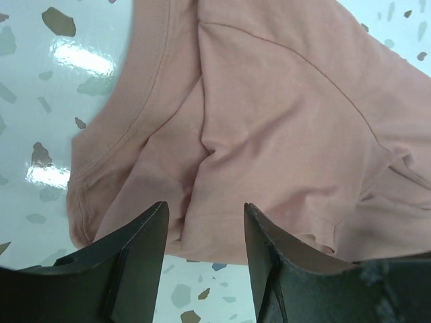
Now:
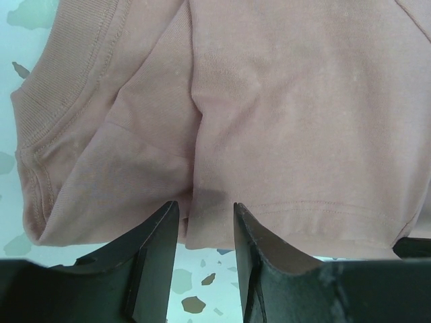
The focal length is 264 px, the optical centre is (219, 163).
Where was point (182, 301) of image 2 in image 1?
[181, 315]
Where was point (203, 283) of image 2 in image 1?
[199, 298]
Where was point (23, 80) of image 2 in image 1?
[82, 129]
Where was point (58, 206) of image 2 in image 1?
[105, 222]
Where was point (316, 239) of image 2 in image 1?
hidden
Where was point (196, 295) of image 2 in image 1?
[193, 309]
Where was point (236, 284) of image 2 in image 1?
[227, 298]
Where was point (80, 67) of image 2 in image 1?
[125, 121]
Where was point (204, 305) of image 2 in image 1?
[199, 318]
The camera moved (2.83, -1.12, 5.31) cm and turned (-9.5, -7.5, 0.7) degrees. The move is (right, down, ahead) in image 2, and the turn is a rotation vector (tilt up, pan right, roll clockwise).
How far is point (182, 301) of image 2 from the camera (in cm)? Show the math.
Match in image 1: (181, 315)
Lens distortion: small
With the camera's turn undone = (181, 315) rotated by (9.5, 7.5, -0.7) degrees = (219, 260)
Shift in y = 260 - 301 = -41 px
Pixels from centre = 260 - 163 = 97 px
Depth = (focal length * move down - pixels from centre * move ahead) / shift = (264 * (-1.12) - 97 * 5.31) / (-41) = (-295.68 - 515.07) / (-41) = -810.75 / (-41) = 19.8 cm
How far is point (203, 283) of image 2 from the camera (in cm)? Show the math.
Match in image 1: (199, 298)
Lens distortion: small
With the camera's turn undone = (199, 298) rotated by (9.5, 7.5, -0.7) degrees = (235, 247)
Shift in y = 247 - 283 = -36 px
Pixels from centre = 247 - 163 = 84 px
Depth = (focal length * move down - pixels from centre * move ahead) / shift = (264 * (-1.12) - 84 * 5.31) / (-36) = (-295.68 - 446.04) / (-36) = -741.72 / (-36) = 20.6 cm
